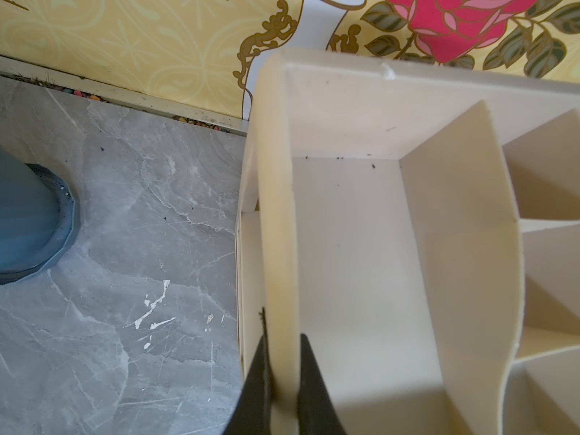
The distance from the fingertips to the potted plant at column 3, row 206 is 26.6cm.
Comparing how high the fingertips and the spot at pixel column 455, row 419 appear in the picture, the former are higher.
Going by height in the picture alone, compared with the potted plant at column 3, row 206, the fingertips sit lower.
